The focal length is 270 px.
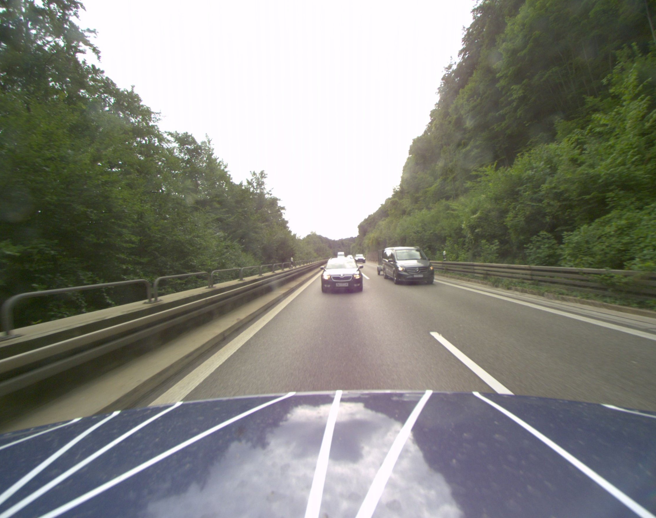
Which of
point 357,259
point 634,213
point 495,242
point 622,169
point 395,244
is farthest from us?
point 357,259

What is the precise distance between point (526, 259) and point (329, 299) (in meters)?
9.21

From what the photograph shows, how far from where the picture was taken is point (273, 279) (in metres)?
11.8

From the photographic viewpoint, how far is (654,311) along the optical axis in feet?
17.1

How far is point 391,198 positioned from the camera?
2873 inches

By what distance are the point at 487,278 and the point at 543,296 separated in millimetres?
3744

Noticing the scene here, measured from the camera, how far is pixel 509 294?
30.8 ft

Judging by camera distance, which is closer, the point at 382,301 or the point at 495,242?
the point at 382,301

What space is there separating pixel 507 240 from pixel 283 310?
35.0 feet

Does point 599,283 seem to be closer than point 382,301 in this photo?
Yes

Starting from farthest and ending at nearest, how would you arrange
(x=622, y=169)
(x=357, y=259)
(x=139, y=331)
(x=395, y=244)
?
1. (x=357, y=259)
2. (x=395, y=244)
3. (x=622, y=169)
4. (x=139, y=331)

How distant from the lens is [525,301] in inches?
325

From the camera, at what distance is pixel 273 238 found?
29.6 metres

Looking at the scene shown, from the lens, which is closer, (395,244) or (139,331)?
(139,331)

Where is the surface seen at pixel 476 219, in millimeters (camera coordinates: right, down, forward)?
(8337, -2186, 14531)

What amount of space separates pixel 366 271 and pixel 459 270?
9772mm

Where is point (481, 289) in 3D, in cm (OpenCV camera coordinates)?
(657, 131, 1106)

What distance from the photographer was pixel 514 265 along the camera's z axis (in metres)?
12.0

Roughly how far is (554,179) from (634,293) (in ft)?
24.4

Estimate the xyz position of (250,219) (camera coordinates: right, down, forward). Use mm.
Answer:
(-10302, -5258, 36396)

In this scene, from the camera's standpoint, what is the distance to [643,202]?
26.4 feet

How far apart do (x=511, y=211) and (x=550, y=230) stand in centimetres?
181

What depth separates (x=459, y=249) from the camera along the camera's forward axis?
18069 millimetres
